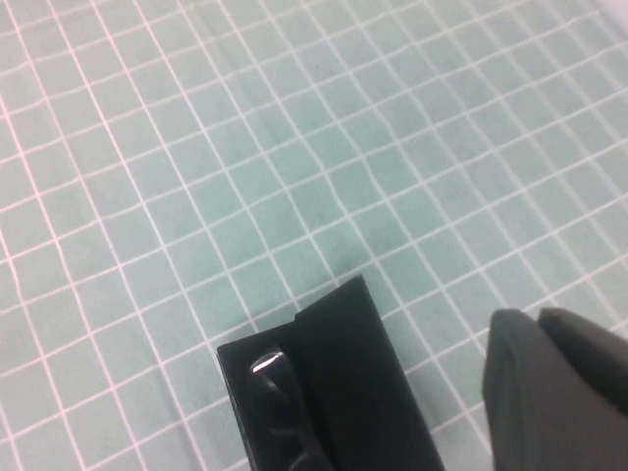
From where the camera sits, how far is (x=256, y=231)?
0.526 meters

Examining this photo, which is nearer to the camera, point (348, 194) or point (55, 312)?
point (55, 312)

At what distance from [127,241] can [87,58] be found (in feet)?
0.650

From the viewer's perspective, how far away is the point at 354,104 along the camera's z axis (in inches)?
23.02

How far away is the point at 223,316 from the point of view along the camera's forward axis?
0.496 m

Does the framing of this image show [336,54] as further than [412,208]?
Yes

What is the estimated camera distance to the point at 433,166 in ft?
1.852

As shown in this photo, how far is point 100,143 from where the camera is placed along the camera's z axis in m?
0.545

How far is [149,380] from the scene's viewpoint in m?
0.471

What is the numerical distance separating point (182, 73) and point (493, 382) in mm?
531

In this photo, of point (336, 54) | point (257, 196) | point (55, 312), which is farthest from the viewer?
point (336, 54)

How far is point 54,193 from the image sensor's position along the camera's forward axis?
0.523 meters

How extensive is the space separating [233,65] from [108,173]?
16.4 cm

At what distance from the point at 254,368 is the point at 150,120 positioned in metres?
0.262

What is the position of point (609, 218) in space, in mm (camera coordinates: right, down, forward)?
(275, -28, 556)

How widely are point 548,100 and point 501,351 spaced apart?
0.556 meters

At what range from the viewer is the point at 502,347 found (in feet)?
0.364

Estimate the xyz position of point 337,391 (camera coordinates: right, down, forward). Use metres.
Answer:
(0.018, 0.104, 0.434)

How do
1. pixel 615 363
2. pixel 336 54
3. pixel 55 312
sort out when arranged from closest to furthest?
1. pixel 615 363
2. pixel 55 312
3. pixel 336 54

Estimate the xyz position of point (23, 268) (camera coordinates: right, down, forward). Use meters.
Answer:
(-0.239, 0.017, 0.497)

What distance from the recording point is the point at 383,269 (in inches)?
20.59

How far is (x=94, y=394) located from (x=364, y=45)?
41.8cm

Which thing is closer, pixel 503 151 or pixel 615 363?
pixel 615 363
